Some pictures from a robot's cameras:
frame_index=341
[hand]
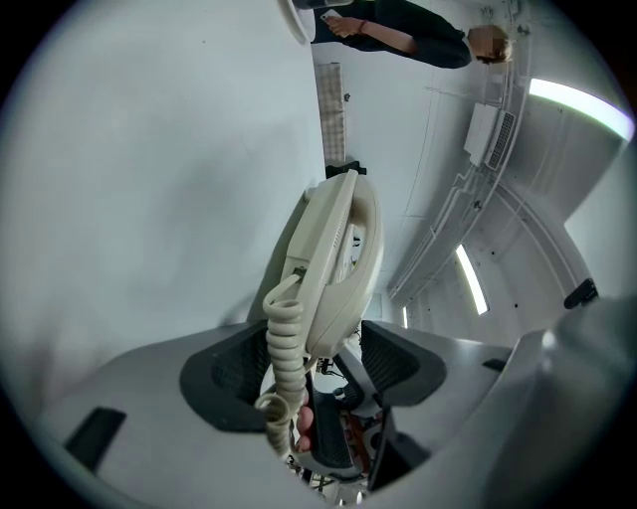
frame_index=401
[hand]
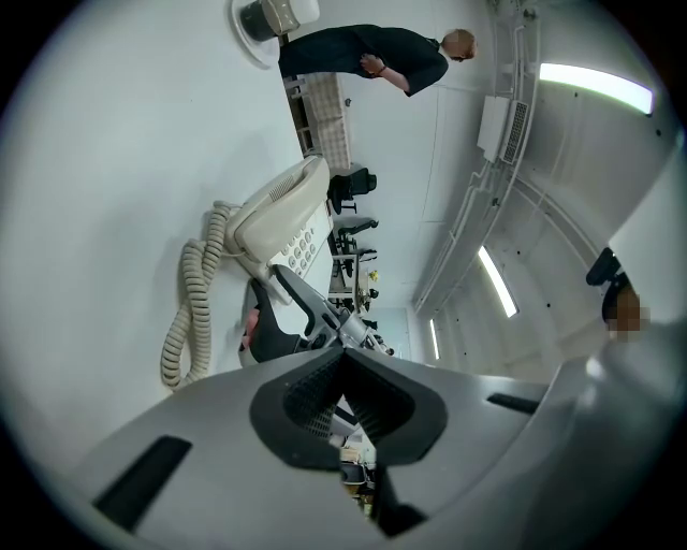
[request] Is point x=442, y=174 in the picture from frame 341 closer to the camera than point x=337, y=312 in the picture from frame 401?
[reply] no
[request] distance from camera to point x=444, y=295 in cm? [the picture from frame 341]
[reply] about 354 cm
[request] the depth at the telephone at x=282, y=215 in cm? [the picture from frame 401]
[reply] about 16 cm
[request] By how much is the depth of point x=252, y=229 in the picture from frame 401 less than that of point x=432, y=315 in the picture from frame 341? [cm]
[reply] 378 cm
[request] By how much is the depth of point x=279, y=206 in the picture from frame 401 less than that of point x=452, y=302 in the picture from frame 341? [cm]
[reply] 299 cm
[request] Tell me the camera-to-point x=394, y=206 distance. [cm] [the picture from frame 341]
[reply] about 326 cm
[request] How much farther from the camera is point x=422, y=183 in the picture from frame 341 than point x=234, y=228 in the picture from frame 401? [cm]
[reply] 257 cm
